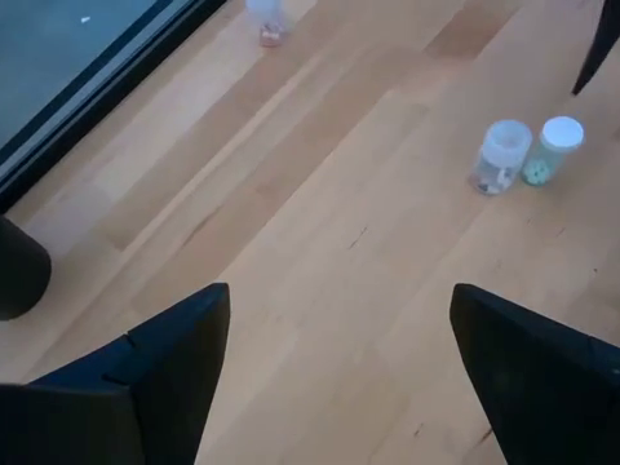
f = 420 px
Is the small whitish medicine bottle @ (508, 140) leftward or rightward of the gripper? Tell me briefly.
Measured against the claw, the small whitish medicine bottle @ (508, 140) lies right.
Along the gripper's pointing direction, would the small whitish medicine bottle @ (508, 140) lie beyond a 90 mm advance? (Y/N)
Y
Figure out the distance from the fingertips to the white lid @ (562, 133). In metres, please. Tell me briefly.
Right now, the white lid @ (562, 133) is 0.275 m from the gripper tips.
